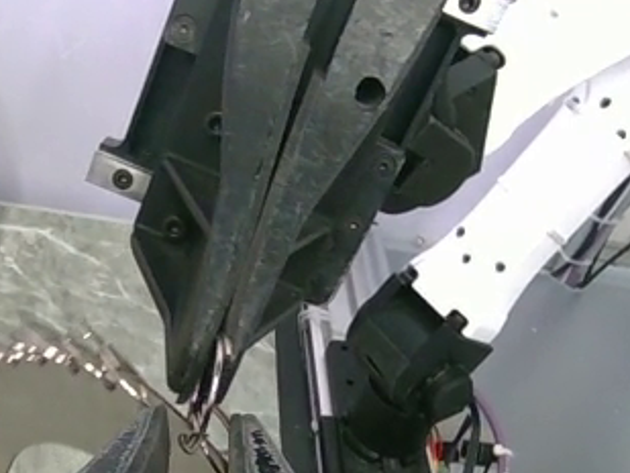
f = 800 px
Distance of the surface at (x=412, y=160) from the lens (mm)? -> 329 millimetres
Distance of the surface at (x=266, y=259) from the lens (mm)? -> 163 millimetres
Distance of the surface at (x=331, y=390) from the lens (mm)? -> 647 millimetres
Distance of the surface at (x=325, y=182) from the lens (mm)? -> 178 millimetres
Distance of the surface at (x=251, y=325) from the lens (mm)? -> 159 millimetres
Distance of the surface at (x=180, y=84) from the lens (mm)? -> 220 millimetres
